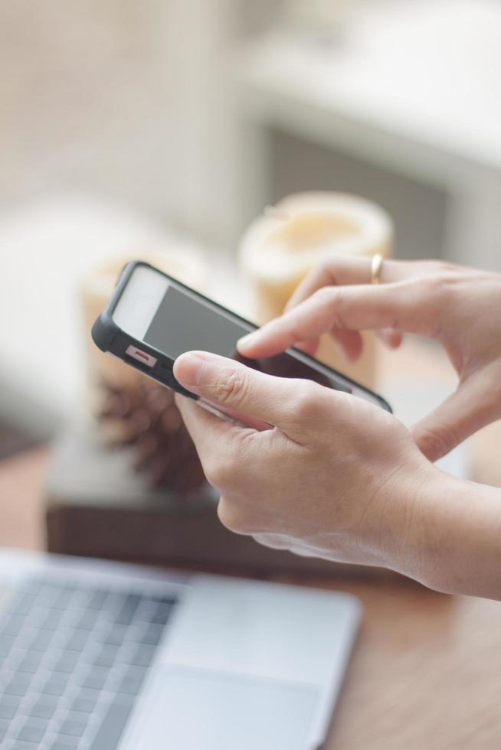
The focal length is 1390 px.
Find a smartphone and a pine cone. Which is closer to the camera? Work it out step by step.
Smartphone: pixel (186, 327), depth ≈ 55.4 cm
Pine cone: pixel (151, 433), depth ≈ 63.3 cm
Comparison: 55.4 < 63.3
Closer to the camera: smartphone
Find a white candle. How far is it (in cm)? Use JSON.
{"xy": [306, 248], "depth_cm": 67.0}
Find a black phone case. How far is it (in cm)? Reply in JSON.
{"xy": [165, 363], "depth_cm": 52.8}
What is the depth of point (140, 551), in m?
0.65
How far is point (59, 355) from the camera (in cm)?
87.3
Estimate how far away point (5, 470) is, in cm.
73.0
